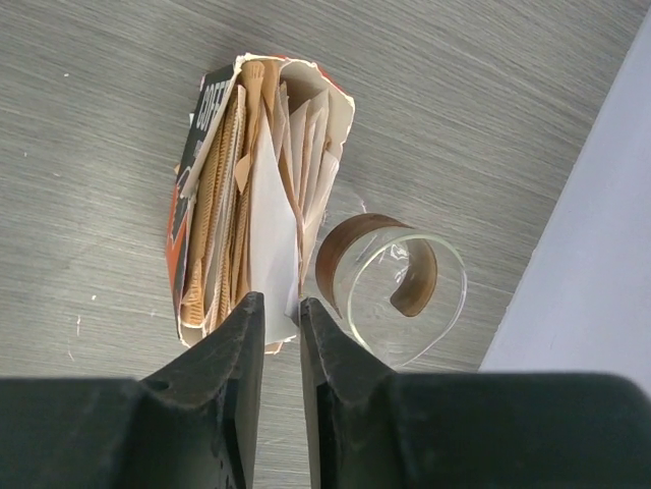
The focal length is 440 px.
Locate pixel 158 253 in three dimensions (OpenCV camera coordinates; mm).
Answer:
(-125, 6, 319)

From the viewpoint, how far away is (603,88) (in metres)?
0.420

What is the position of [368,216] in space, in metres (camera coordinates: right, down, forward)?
(0.026, -0.017, 0.279)

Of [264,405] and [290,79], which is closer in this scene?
[290,79]

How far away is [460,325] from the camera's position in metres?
0.441

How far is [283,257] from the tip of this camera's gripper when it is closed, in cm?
3.8

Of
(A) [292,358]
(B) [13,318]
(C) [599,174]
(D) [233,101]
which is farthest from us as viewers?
(C) [599,174]

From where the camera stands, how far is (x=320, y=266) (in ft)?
0.904

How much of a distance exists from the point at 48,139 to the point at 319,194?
19.7cm

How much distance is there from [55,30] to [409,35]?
0.806 feet

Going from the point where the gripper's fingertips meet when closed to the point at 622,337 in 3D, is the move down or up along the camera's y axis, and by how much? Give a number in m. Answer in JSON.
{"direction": "down", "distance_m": 0.057}

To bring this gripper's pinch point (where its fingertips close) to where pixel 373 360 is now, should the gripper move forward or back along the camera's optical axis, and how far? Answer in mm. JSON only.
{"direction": "back", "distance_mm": 59}

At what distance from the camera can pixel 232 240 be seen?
0.198 m

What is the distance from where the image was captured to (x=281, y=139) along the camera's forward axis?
0.193 meters

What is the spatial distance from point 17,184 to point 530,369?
1.533ft

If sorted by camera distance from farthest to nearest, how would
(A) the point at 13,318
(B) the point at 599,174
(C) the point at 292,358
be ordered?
1. (B) the point at 599,174
2. (C) the point at 292,358
3. (A) the point at 13,318

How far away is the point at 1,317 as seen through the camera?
292mm

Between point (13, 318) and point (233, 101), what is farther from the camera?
point (13, 318)

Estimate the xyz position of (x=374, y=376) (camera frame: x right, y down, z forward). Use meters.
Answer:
(0.009, 0.024, 0.081)

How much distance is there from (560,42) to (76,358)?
1.549 feet

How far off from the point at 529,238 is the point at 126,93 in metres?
0.375

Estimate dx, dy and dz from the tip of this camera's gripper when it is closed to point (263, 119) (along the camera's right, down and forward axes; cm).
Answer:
(-1.1, -7.4, 4.0)

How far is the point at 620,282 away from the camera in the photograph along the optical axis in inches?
15.49

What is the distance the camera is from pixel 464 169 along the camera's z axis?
39.2 cm

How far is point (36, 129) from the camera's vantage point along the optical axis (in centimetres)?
27.0

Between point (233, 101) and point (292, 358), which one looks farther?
point (292, 358)

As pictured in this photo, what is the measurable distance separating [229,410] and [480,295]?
404 mm
